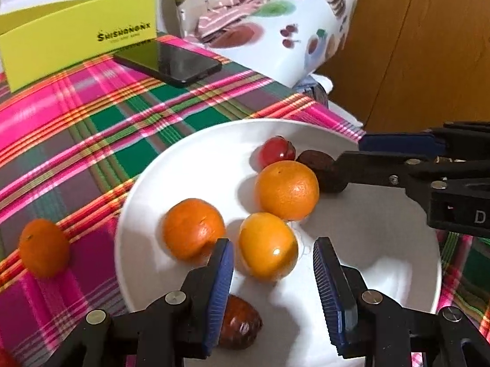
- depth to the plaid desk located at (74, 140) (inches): 8.0
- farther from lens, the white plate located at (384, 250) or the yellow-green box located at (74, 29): yellow-green box
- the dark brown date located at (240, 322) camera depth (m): 0.111
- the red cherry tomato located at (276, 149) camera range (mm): 193
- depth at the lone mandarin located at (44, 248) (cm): 10.9
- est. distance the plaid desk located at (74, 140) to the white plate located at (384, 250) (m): 0.276
